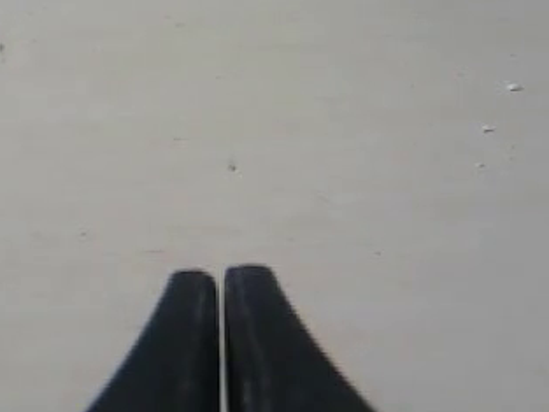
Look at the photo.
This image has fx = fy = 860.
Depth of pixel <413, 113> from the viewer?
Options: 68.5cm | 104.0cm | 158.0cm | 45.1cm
45.1cm
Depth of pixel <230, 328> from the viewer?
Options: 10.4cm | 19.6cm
10.4cm
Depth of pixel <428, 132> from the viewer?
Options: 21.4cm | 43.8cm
43.8cm
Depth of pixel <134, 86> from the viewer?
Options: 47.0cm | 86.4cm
47.0cm
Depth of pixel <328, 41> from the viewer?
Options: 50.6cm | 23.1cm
50.6cm
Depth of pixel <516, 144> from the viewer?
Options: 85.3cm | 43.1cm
43.1cm
